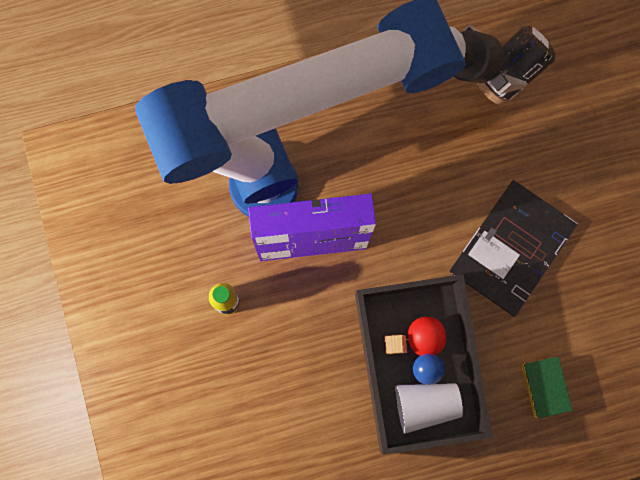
Kindly provide the distance between the ball at column 428, row 369 and the cube at column 396, row 344. Use meters. Use a full sentence.
=> The ball at column 428, row 369 and the cube at column 396, row 344 are 0.08 m apart.
Kindly provide the distance between the box at column 312, row 227 and the spot at pixel column 529, row 229. Use meters. Use a full sentence.
=> The box at column 312, row 227 and the spot at pixel column 529, row 229 are 0.50 m apart.
Kindly provide the distance between the bottle at column 224, row 298 and the spot at pixel column 438, row 91. Use meters. Use a full sentence.
=> The bottle at column 224, row 298 and the spot at pixel column 438, row 91 are 0.61 m apart.
Kindly provide the distance between the spot at pixel column 232, row 203 and the spot at pixel column 630, row 443. Use meters. Use a full sentence.
=> The spot at pixel column 232, row 203 and the spot at pixel column 630, row 443 are 0.88 m apart.
Kindly provide the distance between the spot at pixel column 536, row 470 and the spot at pixel column 605, row 411. Use meters. Use a full sentence.
=> The spot at pixel column 536, row 470 and the spot at pixel column 605, row 411 are 0.17 m apart.
Checking: how far is the ball at column 428, row 369 from my camera right now in meters? Use a full sentence.
=> The camera depth at the ball at column 428, row 369 is 1.64 m.
What's the z-distance of the cube at column 396, row 344 from the camera in meters? Use a full sentence.
=> In camera coordinates, the cube at column 396, row 344 has a depth of 1.67 m.
